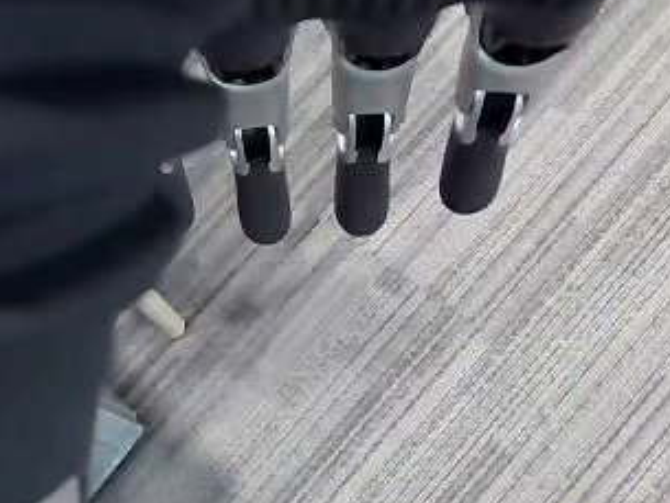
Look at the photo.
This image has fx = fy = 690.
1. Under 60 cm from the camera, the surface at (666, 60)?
Nope.
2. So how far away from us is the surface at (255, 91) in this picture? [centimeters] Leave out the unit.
15
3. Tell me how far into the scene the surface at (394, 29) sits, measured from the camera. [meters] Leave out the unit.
0.12
